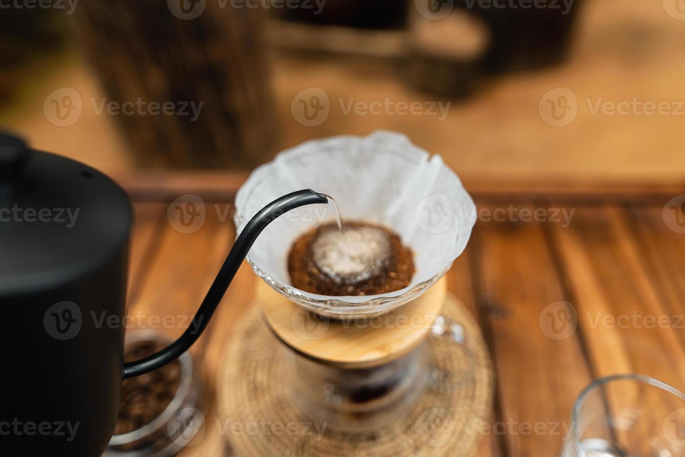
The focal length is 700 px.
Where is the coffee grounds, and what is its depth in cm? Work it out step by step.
Position in the image: (349, 269)
Edges: (288, 261), (412, 261)
Apparent size = 412 - 288 = 124 px
Real size ~ 6.1 cm
Distance from the camera = focal length * real size / apparent size = 700 * 6.1 / 124 = 34.4 cm
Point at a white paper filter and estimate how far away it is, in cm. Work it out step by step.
Position in the image: (361, 197)
Edges: (237, 195), (474, 205)
Apparent size = sqrt((474 - 237)**2 + (205 - 195)**2) = 237 px
Real size ~ 12.3 cm
Distance from the camera = focal length * real size / apparent size = 700 * 12.3 / 237 = 36.3 cm
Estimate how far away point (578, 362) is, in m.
0.401
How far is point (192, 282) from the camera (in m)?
0.449
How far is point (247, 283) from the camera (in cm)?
44.9
